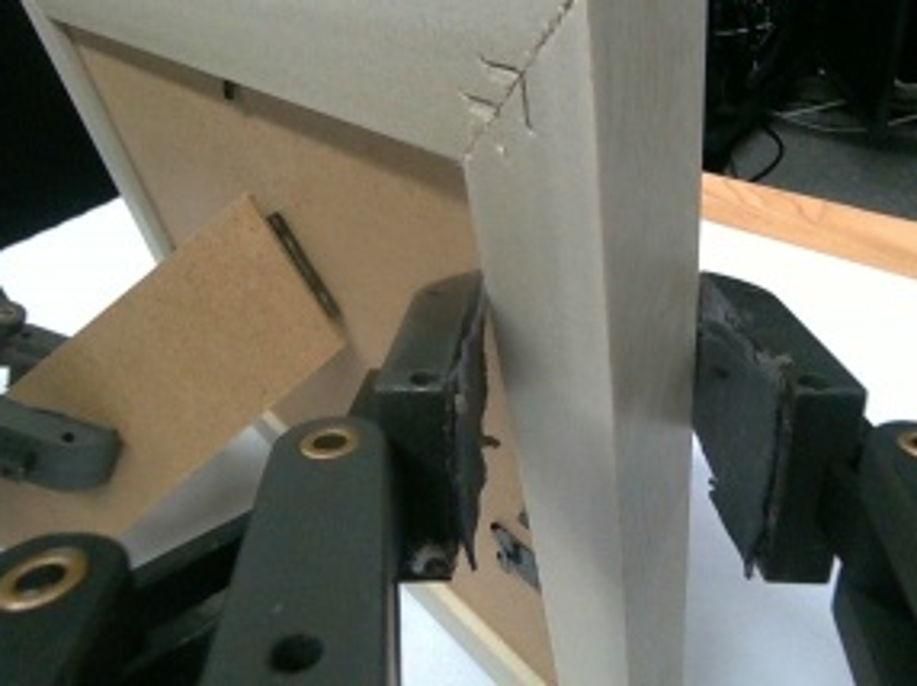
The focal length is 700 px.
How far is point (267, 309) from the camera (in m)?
0.19
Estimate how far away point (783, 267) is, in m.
0.35
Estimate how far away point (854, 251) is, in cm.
38.8
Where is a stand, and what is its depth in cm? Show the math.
Location: (161, 363)
Opposite edges: (83, 327), (201, 466)
Size in pixels = √((201 − 83)² + (466 − 327)²) = 182 px
Actual size ≈ 5.2 cm
Distance from the camera = focal length × actual size ÷ size in pixels = 700 × 5.2 ÷ 182 = 20.0 cm
